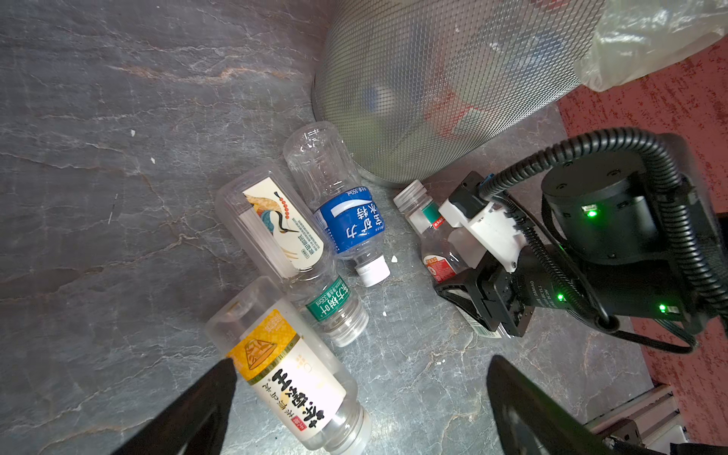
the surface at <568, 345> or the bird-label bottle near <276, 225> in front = bird-label bottle near <276, 225>
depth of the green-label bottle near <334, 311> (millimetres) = 224
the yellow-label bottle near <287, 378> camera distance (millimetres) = 183
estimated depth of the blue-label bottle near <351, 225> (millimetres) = 240
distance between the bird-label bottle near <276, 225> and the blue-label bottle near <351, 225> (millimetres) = 68
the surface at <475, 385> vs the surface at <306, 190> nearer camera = surface at <306, 190>
